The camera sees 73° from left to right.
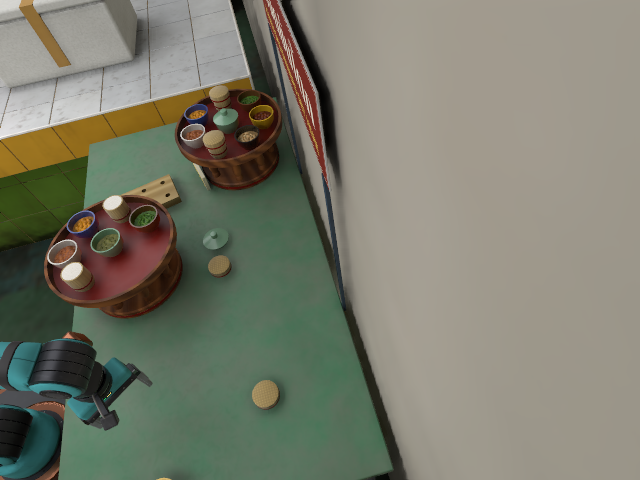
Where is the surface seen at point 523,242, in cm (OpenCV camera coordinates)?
(9.1, 0.1, 19.5)

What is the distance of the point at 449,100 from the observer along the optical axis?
0.759ft

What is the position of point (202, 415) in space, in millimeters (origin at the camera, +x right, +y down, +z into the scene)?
(-282, 421, 1044)

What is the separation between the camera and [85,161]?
2.08 meters

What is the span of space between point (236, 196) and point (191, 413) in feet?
2.24

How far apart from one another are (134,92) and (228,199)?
0.70 metres

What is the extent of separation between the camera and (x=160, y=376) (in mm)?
1112

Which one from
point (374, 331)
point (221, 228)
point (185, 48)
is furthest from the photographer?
point (185, 48)

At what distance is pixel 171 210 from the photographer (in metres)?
1.43

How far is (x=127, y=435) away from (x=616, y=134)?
1.17 metres

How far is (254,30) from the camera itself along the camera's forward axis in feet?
9.26

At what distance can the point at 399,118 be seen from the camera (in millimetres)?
324

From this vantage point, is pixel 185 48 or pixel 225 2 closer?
pixel 185 48

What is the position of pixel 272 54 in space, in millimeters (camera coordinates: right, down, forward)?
(-178, -696, 1633)

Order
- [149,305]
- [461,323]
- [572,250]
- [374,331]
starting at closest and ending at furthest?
[572,250] < [461,323] < [374,331] < [149,305]

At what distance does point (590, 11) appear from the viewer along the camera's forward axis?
124 mm

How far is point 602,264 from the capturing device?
0.485 ft

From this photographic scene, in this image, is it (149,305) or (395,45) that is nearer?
(395,45)

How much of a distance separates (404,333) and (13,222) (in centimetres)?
242.9

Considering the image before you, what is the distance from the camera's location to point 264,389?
1.04 metres

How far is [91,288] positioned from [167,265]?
197 mm

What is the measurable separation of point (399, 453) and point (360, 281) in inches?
17.46
